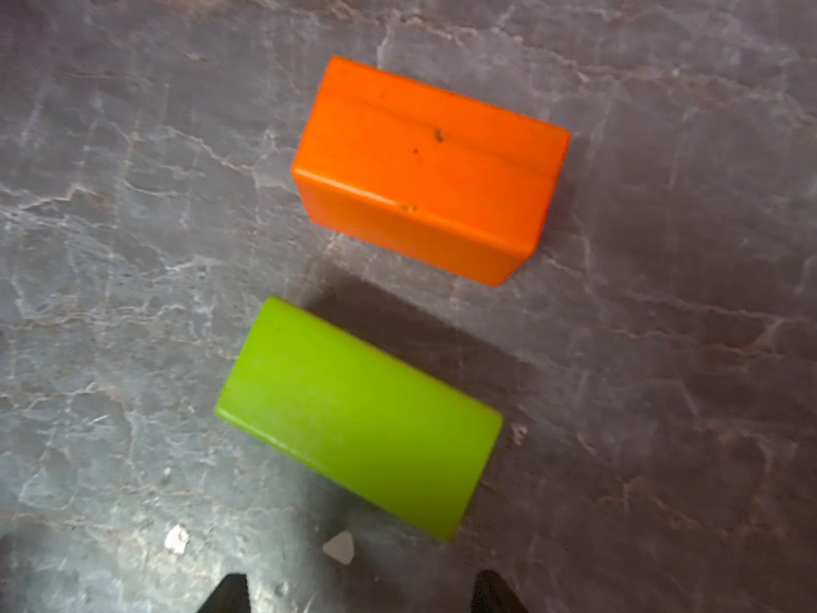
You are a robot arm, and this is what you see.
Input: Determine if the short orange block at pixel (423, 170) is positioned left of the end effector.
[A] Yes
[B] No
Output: [B]
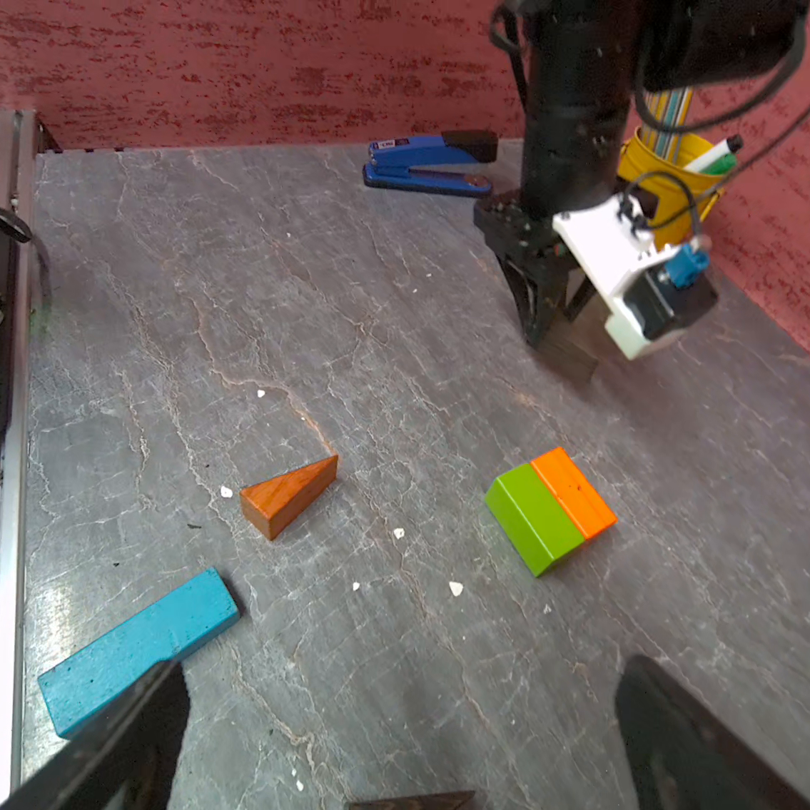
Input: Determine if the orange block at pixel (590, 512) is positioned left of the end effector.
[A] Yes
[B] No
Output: [B]
